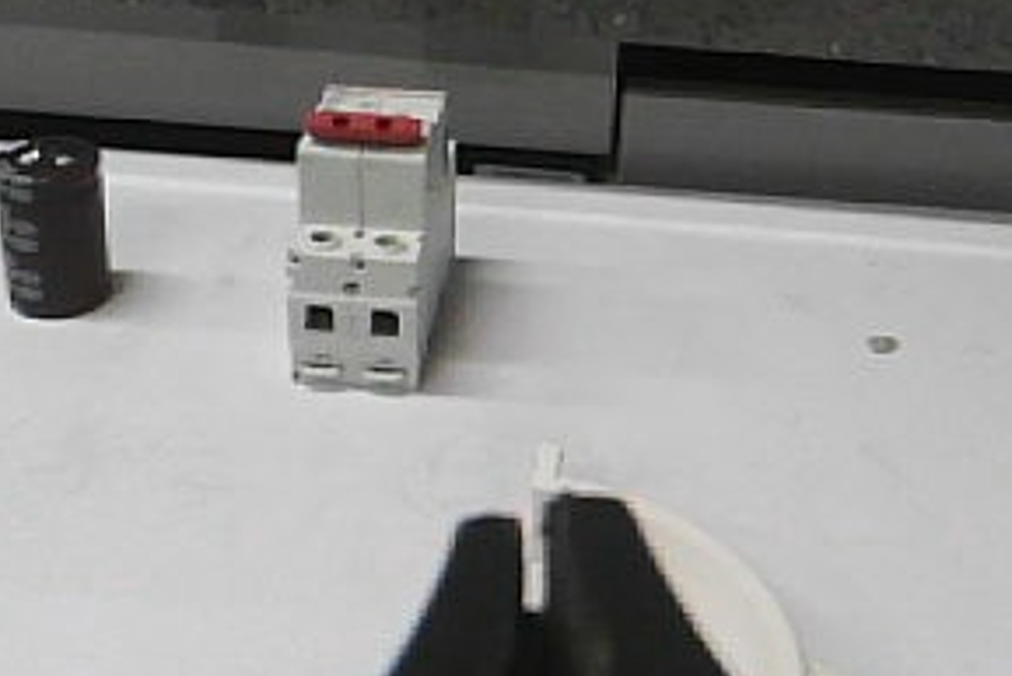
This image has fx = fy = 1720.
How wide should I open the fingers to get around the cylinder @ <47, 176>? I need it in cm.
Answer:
2.8 centimeters
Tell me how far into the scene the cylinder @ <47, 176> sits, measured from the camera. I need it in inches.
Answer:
Close to 19.4 inches.
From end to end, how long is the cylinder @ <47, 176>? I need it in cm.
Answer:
It measures roughly 5.3 centimeters.
